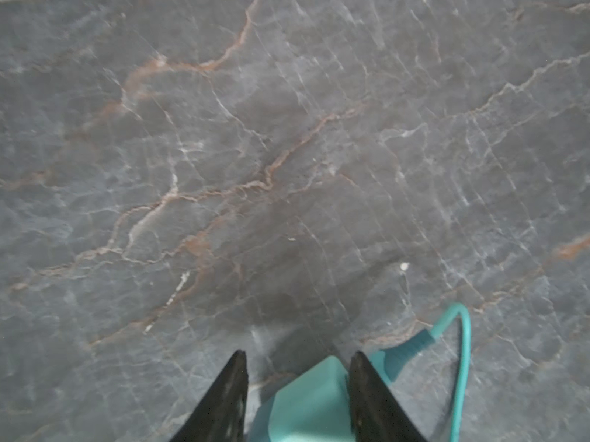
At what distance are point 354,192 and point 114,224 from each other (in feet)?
0.40

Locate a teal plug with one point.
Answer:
[306,402]

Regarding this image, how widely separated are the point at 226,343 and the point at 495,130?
17.4 centimetres

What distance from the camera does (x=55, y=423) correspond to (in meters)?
0.12

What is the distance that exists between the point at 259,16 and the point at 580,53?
17.7cm

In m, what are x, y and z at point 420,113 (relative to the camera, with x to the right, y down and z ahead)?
(0.067, -0.054, 0.130)

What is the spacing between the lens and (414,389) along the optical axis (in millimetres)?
121

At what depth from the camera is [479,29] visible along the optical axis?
134mm

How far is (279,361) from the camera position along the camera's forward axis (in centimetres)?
12.2

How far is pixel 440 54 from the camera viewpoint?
13.3cm

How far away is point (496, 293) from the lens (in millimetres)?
124

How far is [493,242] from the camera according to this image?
0.13 metres

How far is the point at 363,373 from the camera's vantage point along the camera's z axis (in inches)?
3.21

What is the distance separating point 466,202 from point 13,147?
234 millimetres

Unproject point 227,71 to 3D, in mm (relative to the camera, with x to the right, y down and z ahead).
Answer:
(-36, -74, 132)
